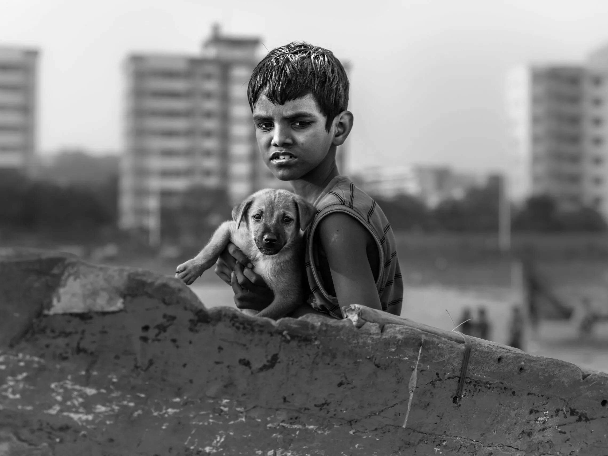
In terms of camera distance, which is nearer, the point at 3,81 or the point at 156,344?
the point at 156,344

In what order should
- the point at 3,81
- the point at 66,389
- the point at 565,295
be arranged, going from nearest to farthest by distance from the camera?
1. the point at 66,389
2. the point at 565,295
3. the point at 3,81

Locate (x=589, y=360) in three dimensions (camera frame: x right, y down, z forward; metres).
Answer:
(8.24, 3.83, 21.23)

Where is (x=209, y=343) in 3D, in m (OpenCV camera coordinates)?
(-0.26, 0.31, 1.98)

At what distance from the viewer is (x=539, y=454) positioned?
7.58 feet

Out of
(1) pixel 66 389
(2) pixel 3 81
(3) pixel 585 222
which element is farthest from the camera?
(2) pixel 3 81

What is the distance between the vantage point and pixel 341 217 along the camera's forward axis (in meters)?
2.26

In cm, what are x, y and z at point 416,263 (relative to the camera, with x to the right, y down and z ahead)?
(654, 206, 4268)

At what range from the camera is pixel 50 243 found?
4101cm

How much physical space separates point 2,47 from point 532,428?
69.7 meters

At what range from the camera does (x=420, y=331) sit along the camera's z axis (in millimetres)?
2161

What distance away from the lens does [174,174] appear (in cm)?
6660

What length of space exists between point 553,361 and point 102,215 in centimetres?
4826

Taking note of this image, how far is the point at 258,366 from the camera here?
203 cm

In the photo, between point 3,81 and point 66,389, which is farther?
point 3,81

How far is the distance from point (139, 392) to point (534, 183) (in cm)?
7263

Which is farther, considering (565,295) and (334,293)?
(565,295)

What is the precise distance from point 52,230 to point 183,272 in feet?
142

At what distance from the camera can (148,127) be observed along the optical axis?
65.9 metres

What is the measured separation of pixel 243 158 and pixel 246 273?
6503 centimetres

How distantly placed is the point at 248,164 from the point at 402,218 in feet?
75.9

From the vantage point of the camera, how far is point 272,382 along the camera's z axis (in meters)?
2.04

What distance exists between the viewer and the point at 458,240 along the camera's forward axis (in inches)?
1838
